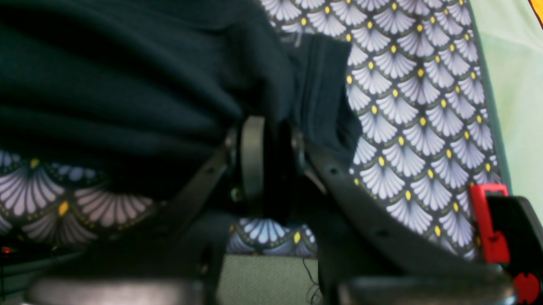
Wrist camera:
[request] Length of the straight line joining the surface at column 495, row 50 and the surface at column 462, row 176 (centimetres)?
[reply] About 14.8 cm apart.
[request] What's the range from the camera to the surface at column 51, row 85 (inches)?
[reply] Approximately 4.1 in.
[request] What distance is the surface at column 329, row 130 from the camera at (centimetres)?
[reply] 14.4 cm, roughly.
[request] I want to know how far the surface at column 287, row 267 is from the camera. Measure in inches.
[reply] Looks like 5.2 in.
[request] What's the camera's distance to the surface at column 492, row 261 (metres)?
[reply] The camera is 0.158 m from the surface at column 492, row 261.
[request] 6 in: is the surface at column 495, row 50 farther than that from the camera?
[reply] yes
